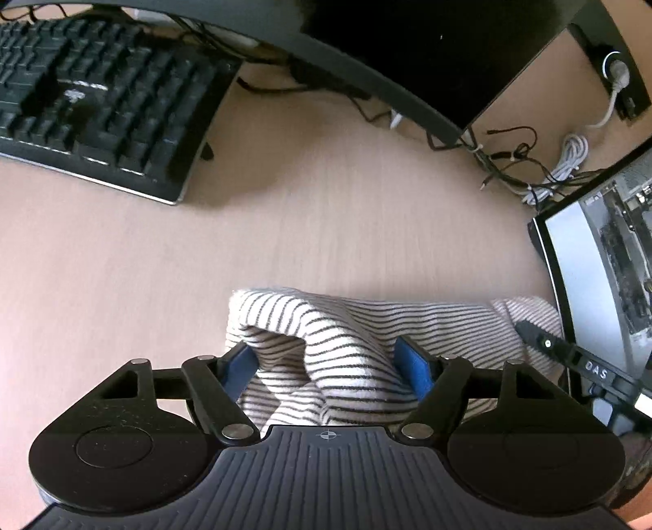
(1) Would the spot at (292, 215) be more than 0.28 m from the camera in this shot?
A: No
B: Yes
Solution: A
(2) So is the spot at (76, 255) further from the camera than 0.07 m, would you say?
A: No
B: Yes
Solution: B
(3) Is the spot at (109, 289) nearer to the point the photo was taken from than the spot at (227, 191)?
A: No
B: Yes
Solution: B
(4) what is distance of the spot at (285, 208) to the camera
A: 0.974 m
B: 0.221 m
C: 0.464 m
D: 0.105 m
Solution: B
